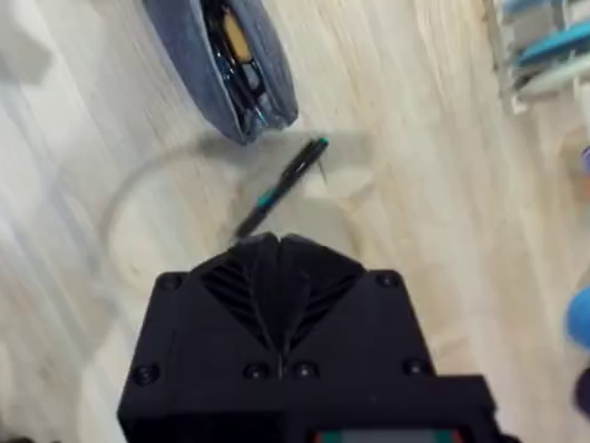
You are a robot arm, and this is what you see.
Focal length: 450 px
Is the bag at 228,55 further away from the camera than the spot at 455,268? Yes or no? no
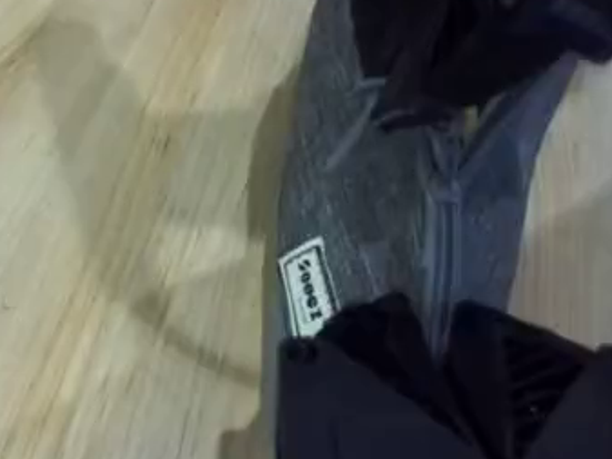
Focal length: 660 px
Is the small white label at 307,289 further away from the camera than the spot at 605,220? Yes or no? no
